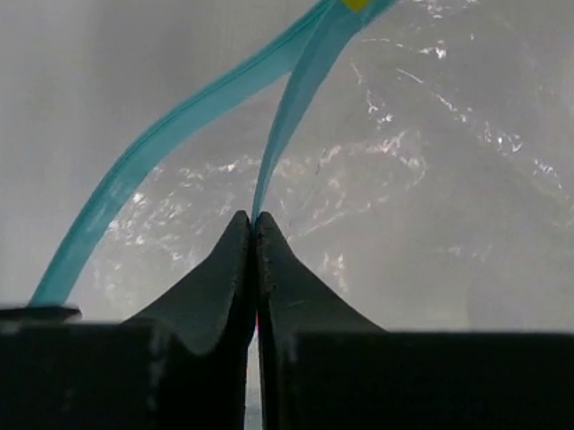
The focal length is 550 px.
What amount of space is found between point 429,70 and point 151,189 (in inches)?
7.03

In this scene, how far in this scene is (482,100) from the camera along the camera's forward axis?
0.256 meters

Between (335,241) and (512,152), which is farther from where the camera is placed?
(335,241)

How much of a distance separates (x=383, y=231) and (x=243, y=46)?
0.409 ft

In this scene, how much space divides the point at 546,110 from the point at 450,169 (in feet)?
0.164

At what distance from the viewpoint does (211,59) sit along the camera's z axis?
29.1 centimetres

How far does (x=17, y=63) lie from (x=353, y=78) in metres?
0.210

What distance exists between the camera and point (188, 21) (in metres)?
0.289

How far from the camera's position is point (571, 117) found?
0.820 feet

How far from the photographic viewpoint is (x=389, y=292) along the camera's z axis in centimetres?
30.3

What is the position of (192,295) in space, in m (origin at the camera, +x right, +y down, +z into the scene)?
(-0.017, 0.014, 0.097)

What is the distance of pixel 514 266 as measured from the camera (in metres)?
0.278

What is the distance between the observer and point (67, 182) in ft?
1.127

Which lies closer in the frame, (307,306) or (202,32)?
(307,306)

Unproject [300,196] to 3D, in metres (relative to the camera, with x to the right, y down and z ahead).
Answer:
(0.008, -0.012, 0.308)

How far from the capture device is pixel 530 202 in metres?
0.264

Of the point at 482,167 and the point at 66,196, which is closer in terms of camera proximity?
the point at 482,167

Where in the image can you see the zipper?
[179, 124]
